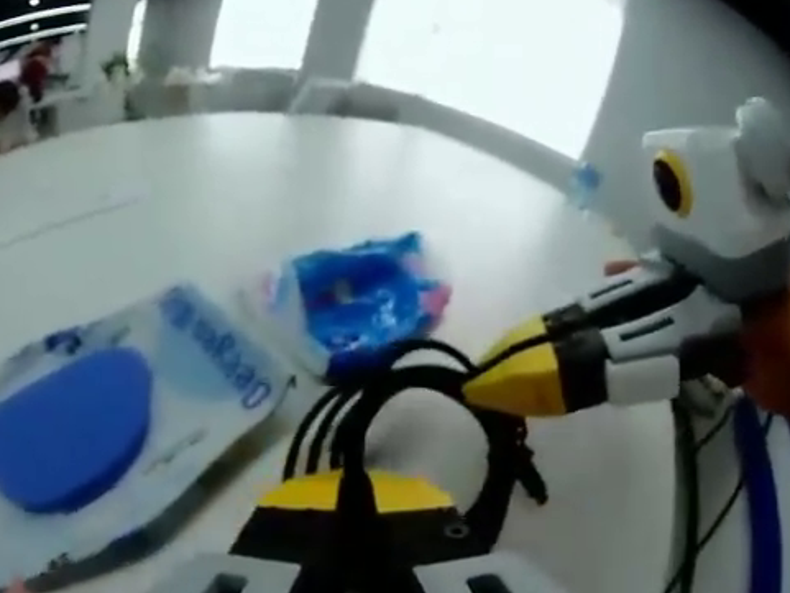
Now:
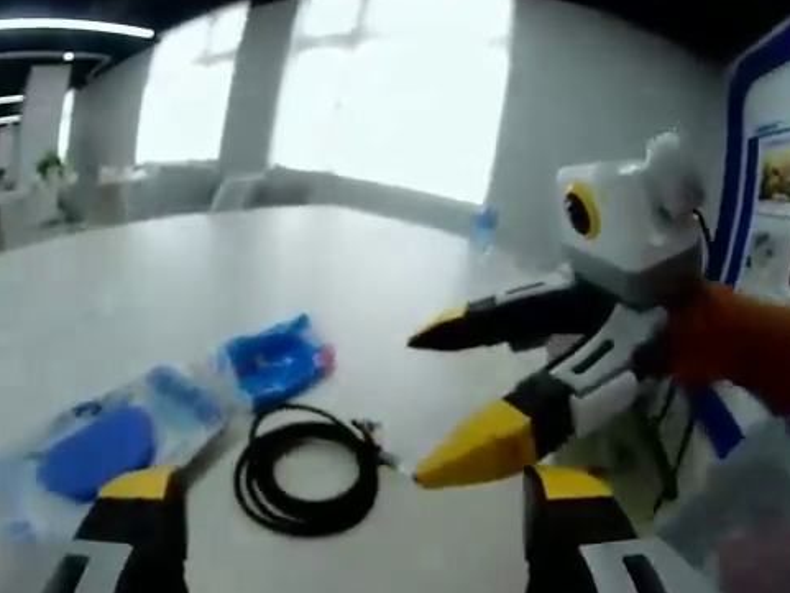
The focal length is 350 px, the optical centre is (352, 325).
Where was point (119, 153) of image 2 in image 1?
[192, 56]
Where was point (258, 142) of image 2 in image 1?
[345, 54]
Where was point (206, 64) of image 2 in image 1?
out of view
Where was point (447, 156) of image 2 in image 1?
[548, 101]
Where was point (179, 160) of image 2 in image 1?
[258, 67]
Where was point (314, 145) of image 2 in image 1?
[406, 65]
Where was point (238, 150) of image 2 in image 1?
[323, 59]
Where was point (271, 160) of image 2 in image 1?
[358, 73]
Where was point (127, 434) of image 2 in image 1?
[107, 400]
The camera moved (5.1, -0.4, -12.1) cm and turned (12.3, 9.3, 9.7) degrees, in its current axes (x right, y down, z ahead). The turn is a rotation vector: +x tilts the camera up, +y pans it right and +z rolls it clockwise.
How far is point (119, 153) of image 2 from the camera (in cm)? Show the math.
In image 1: (192, 56)
Lens distortion: too large to triangulate
Estimated depth ≈ 356.6 cm
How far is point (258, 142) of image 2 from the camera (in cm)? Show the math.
In image 1: (345, 54)
Lens distortion: too large to triangulate
Estimated depth ≈ 262.5 cm
